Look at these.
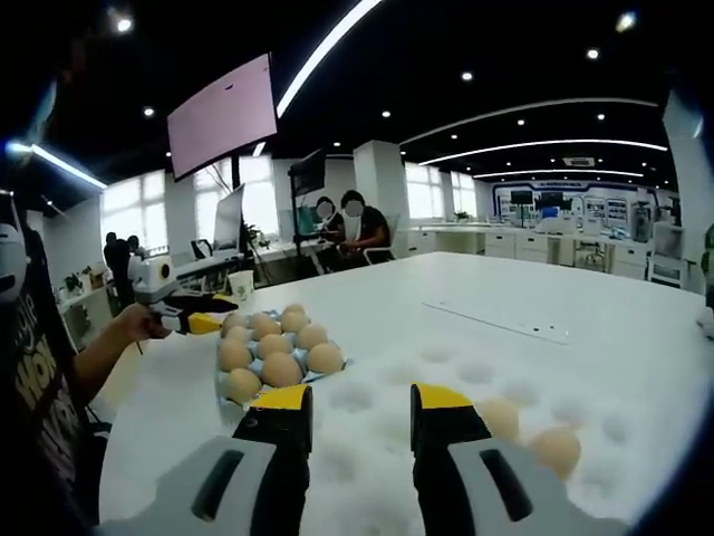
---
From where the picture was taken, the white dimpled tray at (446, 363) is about 22.5 centimetres away.
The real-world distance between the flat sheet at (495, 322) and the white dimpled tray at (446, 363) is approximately 18.4 centimetres.
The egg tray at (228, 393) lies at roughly 17.7 centimetres from the camera.
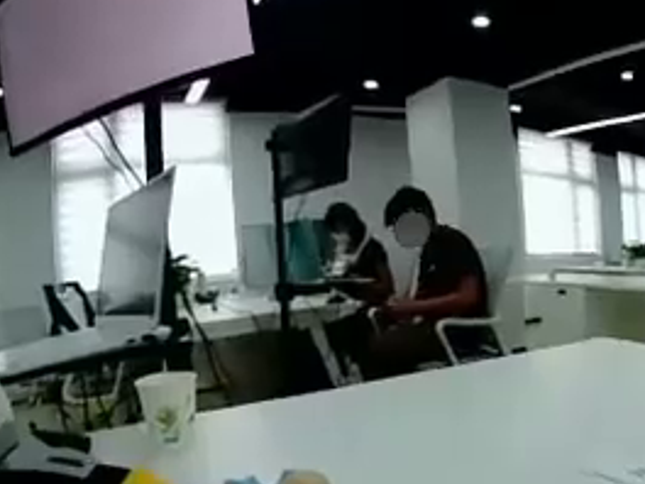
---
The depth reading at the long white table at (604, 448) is 42.4 centimetres.
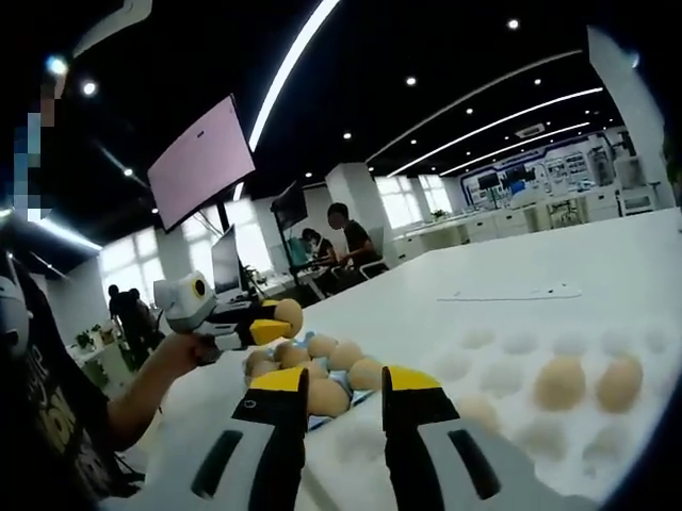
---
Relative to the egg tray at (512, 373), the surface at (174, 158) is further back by 55.3 centimetres.
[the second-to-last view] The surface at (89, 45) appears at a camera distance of 81.1 centimetres.
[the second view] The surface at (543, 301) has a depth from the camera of 322.0 centimetres.
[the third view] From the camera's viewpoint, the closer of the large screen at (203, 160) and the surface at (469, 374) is the surface at (469, 374).
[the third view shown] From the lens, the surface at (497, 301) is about 31.7 centimetres away.
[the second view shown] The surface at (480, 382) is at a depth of 74.2 centimetres.
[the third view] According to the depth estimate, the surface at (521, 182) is 234.6 centimetres from the camera.
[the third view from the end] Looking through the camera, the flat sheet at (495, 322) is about 34.6 centimetres away.
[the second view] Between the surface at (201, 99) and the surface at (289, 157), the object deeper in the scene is the surface at (201, 99).
